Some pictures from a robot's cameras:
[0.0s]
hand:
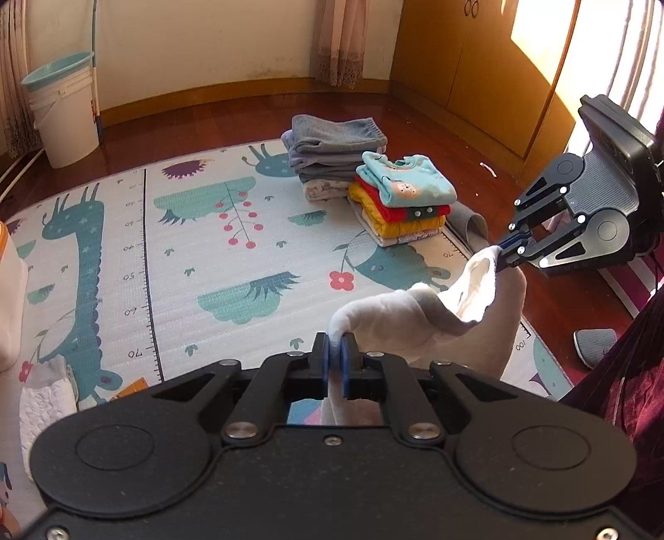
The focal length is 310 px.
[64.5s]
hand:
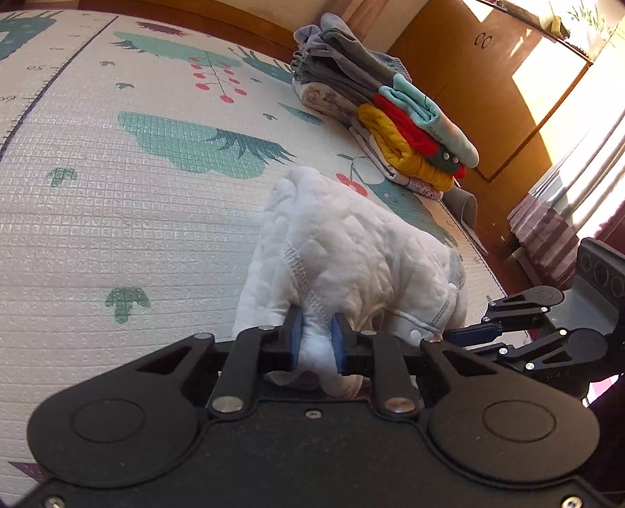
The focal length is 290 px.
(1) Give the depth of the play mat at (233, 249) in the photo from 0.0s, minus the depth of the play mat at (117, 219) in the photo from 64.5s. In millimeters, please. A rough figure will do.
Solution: 532mm
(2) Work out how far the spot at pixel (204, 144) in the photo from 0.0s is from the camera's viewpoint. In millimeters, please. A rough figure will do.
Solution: about 1045mm
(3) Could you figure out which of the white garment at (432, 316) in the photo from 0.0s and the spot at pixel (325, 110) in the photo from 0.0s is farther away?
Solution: the spot at pixel (325, 110) in the photo from 0.0s
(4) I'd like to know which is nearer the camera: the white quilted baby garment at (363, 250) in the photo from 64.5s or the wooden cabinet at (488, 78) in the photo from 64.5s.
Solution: the white quilted baby garment
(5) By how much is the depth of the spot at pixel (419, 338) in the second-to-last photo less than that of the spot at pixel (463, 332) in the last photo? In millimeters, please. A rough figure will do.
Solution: 55mm
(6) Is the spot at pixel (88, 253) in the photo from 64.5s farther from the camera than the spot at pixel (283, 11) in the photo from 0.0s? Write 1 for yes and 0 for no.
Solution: 0
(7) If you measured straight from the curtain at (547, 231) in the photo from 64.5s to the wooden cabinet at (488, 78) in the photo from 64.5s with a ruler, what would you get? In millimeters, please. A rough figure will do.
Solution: about 879mm
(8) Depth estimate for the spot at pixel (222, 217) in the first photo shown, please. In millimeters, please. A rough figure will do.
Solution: about 766mm
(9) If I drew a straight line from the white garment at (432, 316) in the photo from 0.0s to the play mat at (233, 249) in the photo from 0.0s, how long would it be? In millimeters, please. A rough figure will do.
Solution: about 602mm
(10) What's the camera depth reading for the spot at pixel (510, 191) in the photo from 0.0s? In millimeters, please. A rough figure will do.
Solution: about 1122mm
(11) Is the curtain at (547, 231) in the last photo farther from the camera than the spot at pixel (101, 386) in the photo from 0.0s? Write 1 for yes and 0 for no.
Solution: 1
